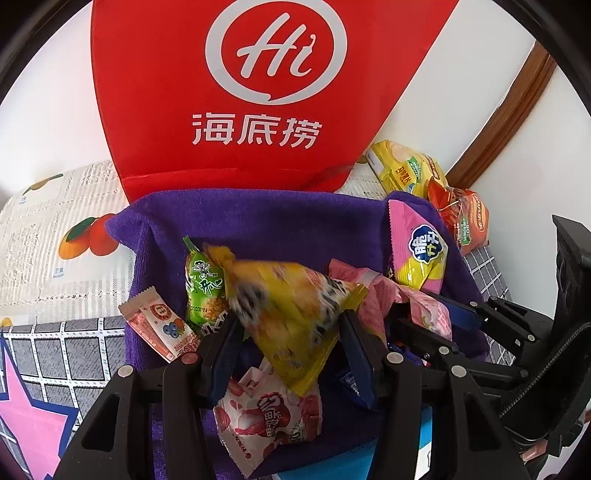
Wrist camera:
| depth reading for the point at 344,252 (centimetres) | 21.9 |
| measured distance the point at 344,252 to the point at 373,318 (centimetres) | 10.1 |
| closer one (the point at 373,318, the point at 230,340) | point at 230,340 |
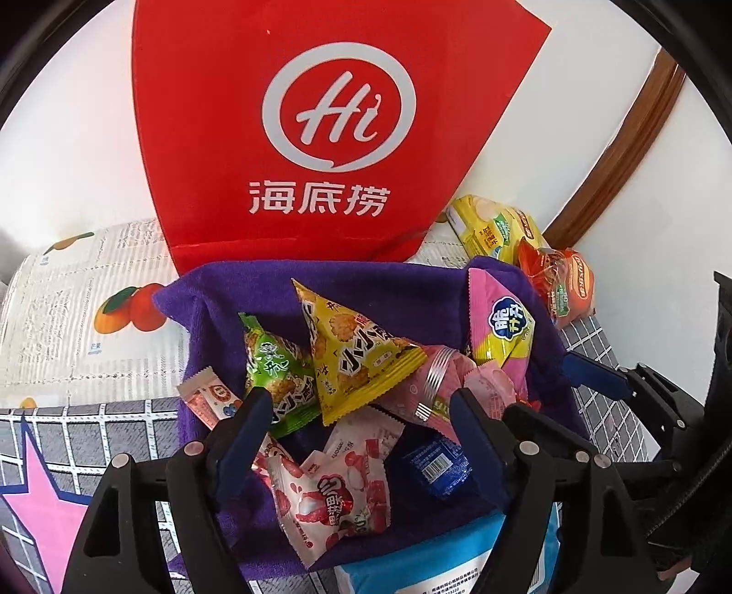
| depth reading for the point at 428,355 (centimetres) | 16.8 |
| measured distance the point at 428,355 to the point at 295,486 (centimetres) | 10.8 |
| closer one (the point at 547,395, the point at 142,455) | point at 142,455 |
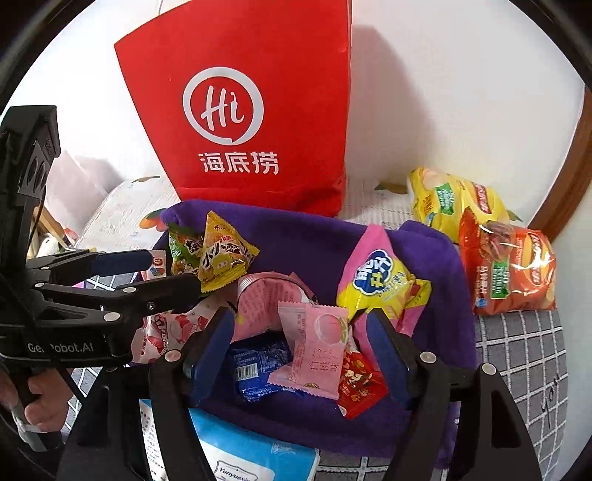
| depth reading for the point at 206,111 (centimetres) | 17.1 |
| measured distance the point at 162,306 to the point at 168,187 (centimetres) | 34.5 |
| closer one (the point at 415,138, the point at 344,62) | point at 344,62 |
